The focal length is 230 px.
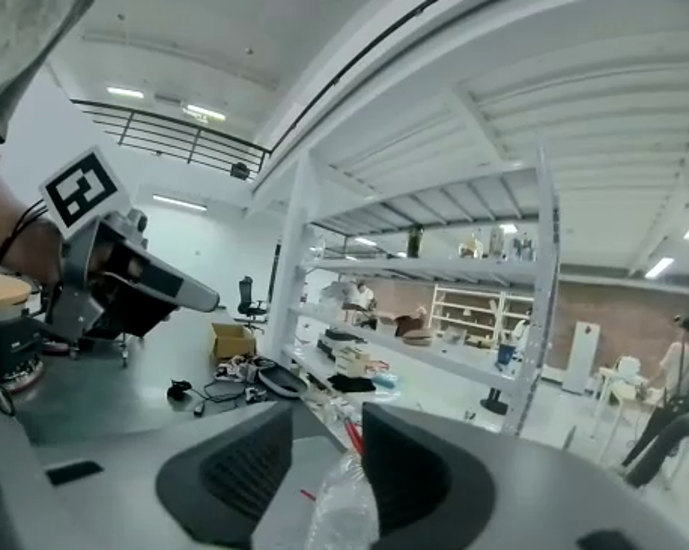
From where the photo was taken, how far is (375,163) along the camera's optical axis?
278.3 centimetres

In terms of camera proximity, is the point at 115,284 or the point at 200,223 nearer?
the point at 115,284

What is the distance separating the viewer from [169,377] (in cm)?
142.7

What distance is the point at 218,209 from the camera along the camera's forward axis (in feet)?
16.72

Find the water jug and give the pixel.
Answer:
(336, 513)

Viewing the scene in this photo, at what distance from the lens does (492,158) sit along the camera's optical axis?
1851mm

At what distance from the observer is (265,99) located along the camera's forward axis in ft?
17.98

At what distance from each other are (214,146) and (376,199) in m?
4.85

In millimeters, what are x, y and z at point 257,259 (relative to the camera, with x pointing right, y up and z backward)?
(-2280, 443, -5744)

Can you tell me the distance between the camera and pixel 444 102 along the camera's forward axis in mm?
1626

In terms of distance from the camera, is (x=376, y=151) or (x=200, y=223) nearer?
(x=376, y=151)

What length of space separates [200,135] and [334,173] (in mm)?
3163

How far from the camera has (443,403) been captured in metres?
1.34

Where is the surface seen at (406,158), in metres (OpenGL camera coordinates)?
(0.750, 1.392, -2.554)

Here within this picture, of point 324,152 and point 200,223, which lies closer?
point 324,152

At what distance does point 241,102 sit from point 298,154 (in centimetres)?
546.0

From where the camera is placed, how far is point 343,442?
1347 mm

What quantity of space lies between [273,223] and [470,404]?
5.89 meters
